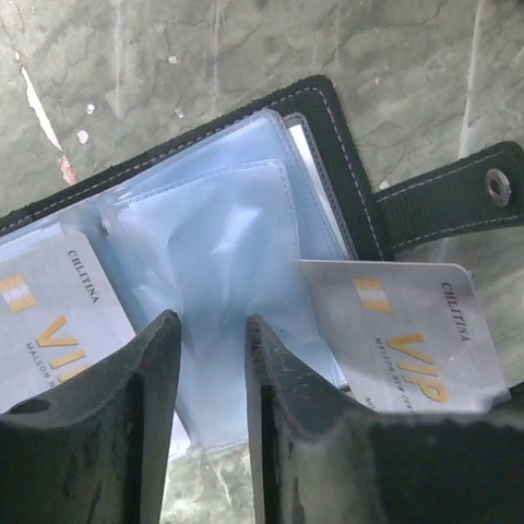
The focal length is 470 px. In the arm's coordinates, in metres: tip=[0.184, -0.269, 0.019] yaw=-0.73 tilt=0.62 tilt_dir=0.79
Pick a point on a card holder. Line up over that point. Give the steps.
Card holder: pixel (343, 229)
Spot straight below the gripper: (211, 315)
Error right in the picture ≈ 0.042 m
Error up in the picture ≈ 0.028 m
Picture right, in the arm's axes = (cos(yaw), sin(yaw)) = (cos(-0.73), sin(-0.73)) = (0.745, -0.667)
Picture up, in the arm's axes = (-sin(yaw), cos(yaw)) = (0.667, 0.745)
Move = error right × picture right + error up × picture up = 0.042 × (0.745, -0.667) + 0.028 × (0.667, 0.745) = (0.050, -0.007) m
New position = tip + move = (0.184, -0.269) + (0.050, -0.007) = (0.234, -0.276) m
Distance to move = √(0.050² + (-0.007)²) = 0.050 m
Lined up before moving (within 0.02 m)? 0.050 ≥ 0.02, so no
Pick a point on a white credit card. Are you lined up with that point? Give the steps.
White credit card: pixel (397, 308)
Spot straight below the gripper: (211, 315)
Error right in the picture ≈ 0.048 m
Error up in the picture ≈ 0.014 m
Picture right, in the arm's axes = (cos(yaw), sin(yaw)) = (cos(-0.73), sin(-0.73)) = (0.745, -0.667)
Picture up, in the arm's axes = (-sin(yaw), cos(yaw)) = (0.667, 0.745)
Move = error right × picture right + error up × picture up = 0.048 × (0.745, -0.667) + 0.014 × (0.667, 0.745) = (0.045, -0.022) m
New position = tip + move = (0.184, -0.269) + (0.045, -0.022) = (0.229, -0.291) m
Distance to move = √(0.045² + (-0.022)²) = 0.050 m
Lined up (within 0.02 m)? 0.050 ≥ 0.02, so no
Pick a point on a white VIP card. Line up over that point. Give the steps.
White VIP card: pixel (28, 321)
Spot straight below the gripper: (211, 315)
Error right in the picture ≈ -0.059 m
Error up in the picture ≈ -0.002 m
Picture right, in the arm's axes = (cos(yaw), sin(yaw)) = (cos(-0.73), sin(-0.73)) = (0.745, -0.667)
Picture up, in the arm's axes = (-sin(yaw), cos(yaw)) = (0.667, 0.745)
Move = error right × picture right + error up × picture up = -0.059 × (0.745, -0.667) + (-0.002) × (0.667, 0.745) = (-0.045, 0.038) m
New position = tip + move = (0.184, -0.269) + (-0.045, 0.038) = (0.139, -0.231) m
Distance to move = √((-0.045)² + 0.038²) = 0.059 m
Lined up before moving (within 0.02 m)? 0.059 ≥ 0.02, so no
